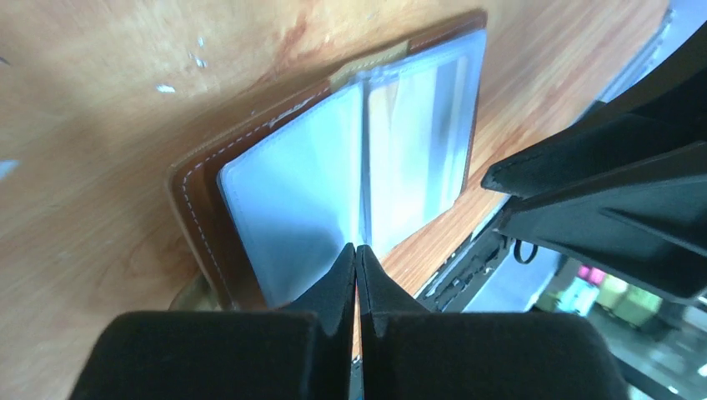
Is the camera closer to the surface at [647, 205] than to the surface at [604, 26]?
yes
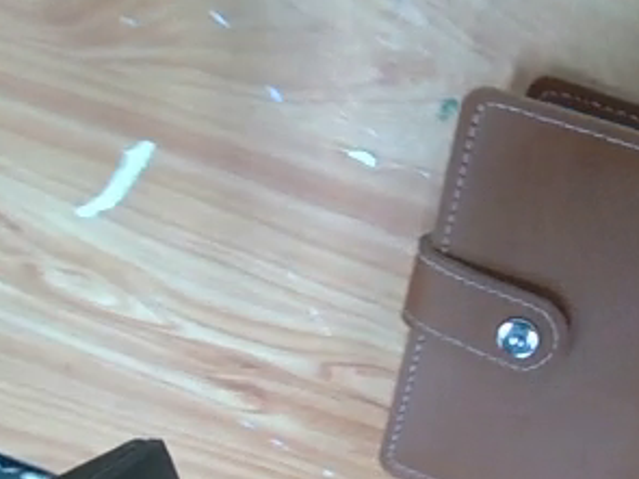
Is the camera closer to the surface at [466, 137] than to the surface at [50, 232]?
yes
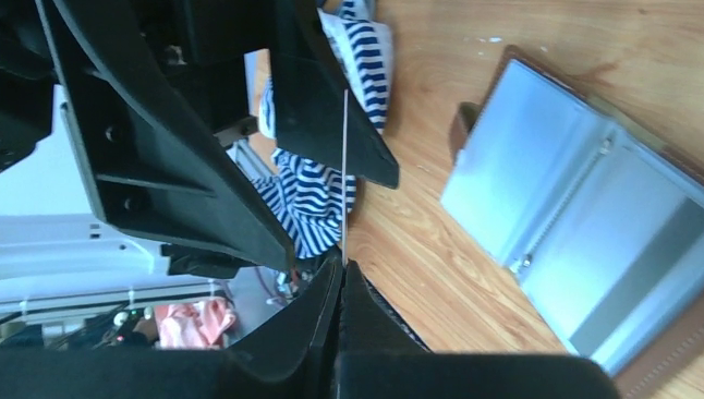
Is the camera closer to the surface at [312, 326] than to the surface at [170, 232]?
yes
